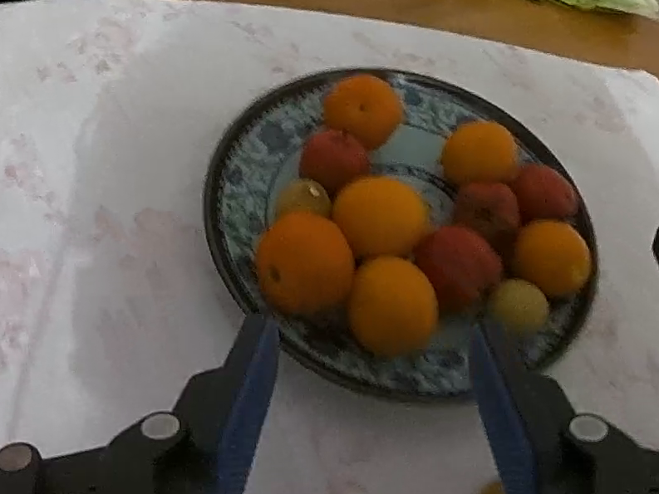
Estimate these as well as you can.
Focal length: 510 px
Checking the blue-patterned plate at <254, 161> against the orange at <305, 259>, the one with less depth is the orange.
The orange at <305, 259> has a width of 3.3 cm.
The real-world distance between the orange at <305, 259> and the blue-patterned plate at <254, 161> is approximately 7.1 cm.
